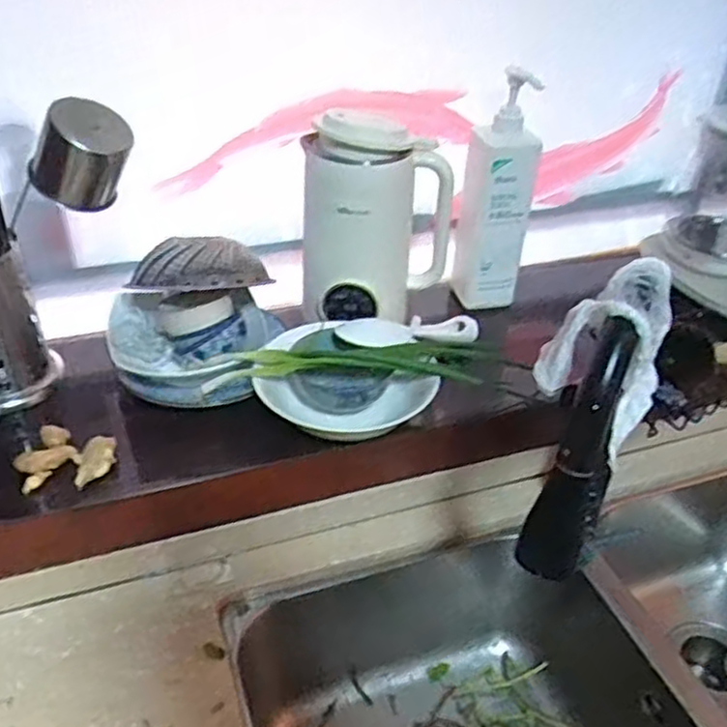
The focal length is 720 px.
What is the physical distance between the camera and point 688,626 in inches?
35.91

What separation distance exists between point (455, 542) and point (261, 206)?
0.440 m

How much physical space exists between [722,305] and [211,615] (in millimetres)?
729

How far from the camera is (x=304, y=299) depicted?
2.804 ft

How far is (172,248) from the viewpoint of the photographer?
0.746 metres

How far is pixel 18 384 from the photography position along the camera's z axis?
762 mm

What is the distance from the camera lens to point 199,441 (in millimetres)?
788

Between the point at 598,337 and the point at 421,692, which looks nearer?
the point at 598,337

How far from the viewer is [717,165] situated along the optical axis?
0.904m

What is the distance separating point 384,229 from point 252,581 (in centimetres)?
39.6

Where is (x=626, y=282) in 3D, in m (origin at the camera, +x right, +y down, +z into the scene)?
(0.188, -0.058, 0.517)

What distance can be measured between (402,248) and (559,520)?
0.373 meters

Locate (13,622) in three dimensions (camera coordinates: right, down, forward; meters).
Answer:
(-0.331, 0.245, 0.685)

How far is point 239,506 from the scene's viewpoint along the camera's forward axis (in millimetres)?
754

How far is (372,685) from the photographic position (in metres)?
0.848

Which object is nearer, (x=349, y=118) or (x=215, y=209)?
(x=349, y=118)

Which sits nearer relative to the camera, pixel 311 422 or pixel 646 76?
pixel 311 422

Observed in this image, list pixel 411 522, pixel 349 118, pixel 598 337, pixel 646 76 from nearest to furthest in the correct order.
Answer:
1. pixel 598 337
2. pixel 349 118
3. pixel 411 522
4. pixel 646 76

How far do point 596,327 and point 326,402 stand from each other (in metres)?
0.306

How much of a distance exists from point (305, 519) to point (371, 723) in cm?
25.8

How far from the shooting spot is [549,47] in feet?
3.070

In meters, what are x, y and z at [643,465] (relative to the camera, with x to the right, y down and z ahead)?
(0.327, 0.119, 0.847)

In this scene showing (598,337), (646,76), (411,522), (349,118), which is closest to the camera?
(598,337)
